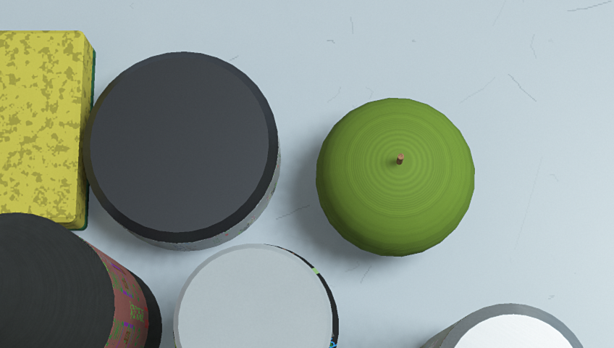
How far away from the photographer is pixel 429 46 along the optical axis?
0.528 meters

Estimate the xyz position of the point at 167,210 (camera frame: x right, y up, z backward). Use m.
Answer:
(-0.059, -0.016, -0.479)

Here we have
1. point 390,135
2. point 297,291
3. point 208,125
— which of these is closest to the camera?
point 297,291

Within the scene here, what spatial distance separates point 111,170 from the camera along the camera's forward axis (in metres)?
0.483

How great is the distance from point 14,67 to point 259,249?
6.62 inches

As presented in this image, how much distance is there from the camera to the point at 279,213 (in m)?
0.513

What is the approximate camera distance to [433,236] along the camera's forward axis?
18.33 inches

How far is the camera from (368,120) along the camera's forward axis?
0.463m

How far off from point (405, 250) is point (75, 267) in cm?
15.9

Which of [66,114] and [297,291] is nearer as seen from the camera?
[297,291]

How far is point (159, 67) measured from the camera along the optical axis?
491 millimetres

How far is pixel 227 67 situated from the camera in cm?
49.3

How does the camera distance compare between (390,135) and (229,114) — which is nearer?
(390,135)

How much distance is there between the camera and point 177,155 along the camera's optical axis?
0.484 m

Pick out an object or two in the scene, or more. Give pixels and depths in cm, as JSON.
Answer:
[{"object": "can", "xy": [182, 151], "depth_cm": 48.4}]

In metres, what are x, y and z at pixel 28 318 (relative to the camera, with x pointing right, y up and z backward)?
(-0.082, -0.043, -0.333)

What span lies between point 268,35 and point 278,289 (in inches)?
6.75

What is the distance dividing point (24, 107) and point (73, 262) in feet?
0.512
